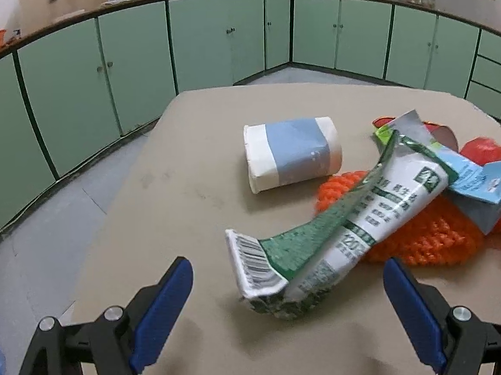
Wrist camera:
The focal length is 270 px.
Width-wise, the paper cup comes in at 7.3 centimetres.
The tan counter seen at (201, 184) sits 22.1 centimetres from the camera.
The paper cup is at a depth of 19.7 centimetres.
